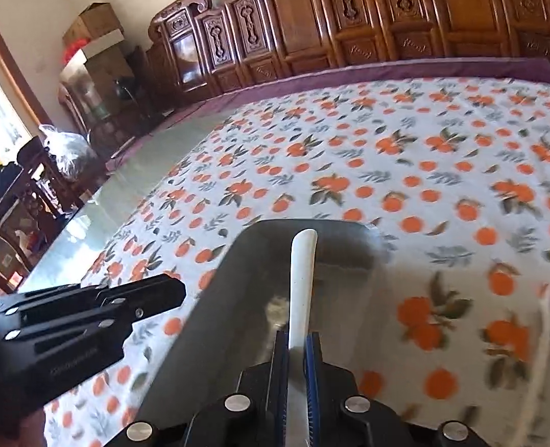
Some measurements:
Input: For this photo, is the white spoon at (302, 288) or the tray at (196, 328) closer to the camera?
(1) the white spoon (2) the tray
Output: 1
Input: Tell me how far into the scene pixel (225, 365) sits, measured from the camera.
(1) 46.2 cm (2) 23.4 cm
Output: 2
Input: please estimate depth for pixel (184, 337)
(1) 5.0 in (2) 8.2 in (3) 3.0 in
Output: 2
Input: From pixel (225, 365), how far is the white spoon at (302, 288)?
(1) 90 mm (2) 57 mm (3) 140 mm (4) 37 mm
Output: 3
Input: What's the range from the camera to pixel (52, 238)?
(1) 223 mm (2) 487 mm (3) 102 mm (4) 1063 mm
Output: 4
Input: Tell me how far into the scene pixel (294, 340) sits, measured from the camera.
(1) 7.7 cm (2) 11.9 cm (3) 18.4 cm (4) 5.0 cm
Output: 2
